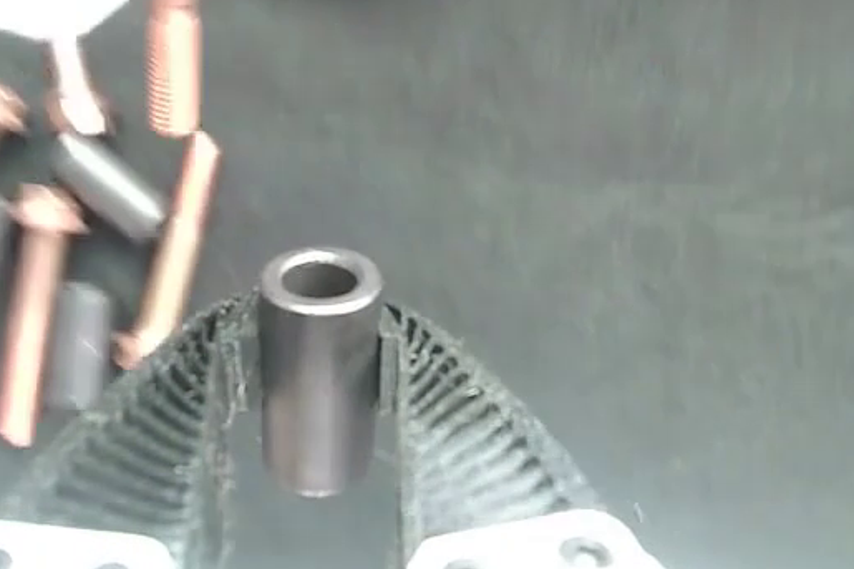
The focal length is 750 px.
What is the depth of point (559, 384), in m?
0.241
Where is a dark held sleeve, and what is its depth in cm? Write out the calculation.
Location: (317, 370)
Edges: (320, 248), (320, 496)
Apparent span = 496 - 248 = 248 px
True span: about 4.2 cm
Distance = focal length * true span / apparent span = 750 * 4.2 / 248 = 12.7 cm
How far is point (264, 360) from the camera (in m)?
0.121
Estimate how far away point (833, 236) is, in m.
0.245
